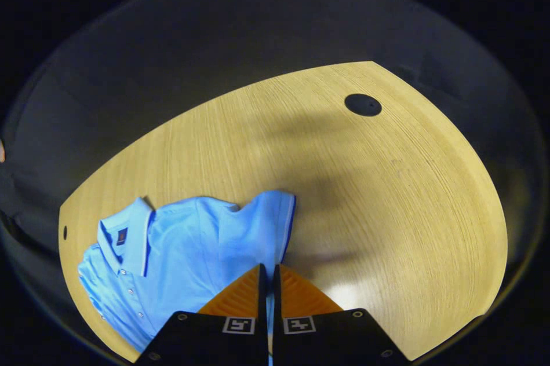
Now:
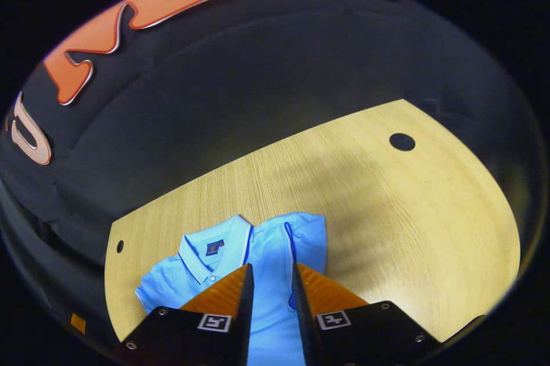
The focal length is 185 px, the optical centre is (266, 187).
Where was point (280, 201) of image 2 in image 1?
[185, 179]
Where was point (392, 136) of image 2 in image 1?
[350, 97]
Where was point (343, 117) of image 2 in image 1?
[288, 73]
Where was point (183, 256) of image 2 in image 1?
[101, 244]
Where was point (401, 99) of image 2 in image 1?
[369, 61]
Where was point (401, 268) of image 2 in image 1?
[342, 287]
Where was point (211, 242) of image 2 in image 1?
[121, 229]
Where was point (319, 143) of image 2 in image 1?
[247, 103]
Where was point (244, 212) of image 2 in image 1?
[150, 192]
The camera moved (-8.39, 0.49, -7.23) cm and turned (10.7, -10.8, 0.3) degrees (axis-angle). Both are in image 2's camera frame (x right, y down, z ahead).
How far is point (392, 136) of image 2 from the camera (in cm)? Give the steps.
Match in image 1: (350, 97)
Lens distortion: too large to triangulate
Depth by eye ≈ 28.3 cm
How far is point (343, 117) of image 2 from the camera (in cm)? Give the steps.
Match in image 1: (288, 73)
Lens distortion: too large to triangulate
Depth by eye ≈ 35.9 cm
